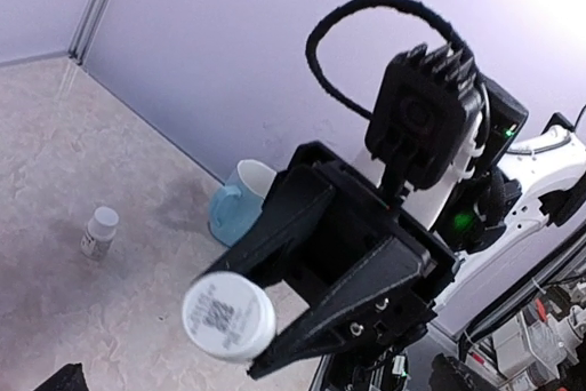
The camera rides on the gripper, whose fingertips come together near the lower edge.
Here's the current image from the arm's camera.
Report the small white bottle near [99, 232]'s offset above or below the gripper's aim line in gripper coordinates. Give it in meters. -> 0.142 down
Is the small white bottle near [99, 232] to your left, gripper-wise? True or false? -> true
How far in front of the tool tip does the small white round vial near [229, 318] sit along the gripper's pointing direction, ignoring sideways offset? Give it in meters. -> 0.030
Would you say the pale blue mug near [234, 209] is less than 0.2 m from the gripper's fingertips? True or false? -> false
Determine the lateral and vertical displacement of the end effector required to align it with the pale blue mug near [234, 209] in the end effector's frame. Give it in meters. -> 0.026 left / 0.175 down
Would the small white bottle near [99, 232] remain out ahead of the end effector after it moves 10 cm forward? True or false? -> true
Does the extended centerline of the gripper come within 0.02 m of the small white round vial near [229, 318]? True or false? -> true
